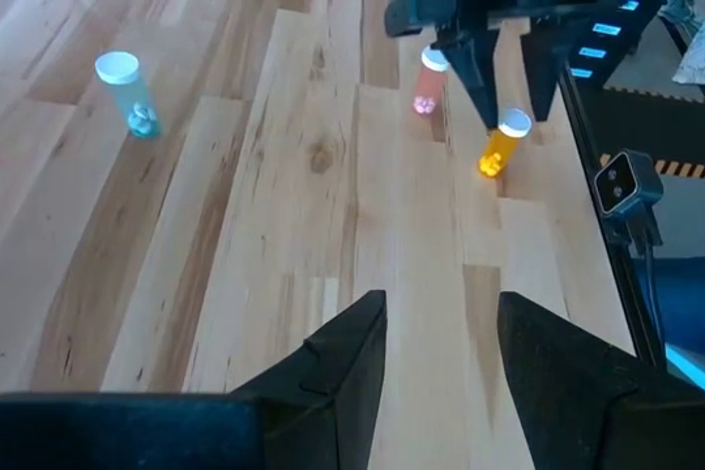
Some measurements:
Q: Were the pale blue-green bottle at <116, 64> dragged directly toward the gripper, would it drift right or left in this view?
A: Right.
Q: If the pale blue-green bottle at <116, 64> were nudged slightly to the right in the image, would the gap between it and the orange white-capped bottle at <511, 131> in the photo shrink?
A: Yes.
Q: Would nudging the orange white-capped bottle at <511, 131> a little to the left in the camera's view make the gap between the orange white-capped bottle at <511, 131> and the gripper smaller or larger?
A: Smaller.
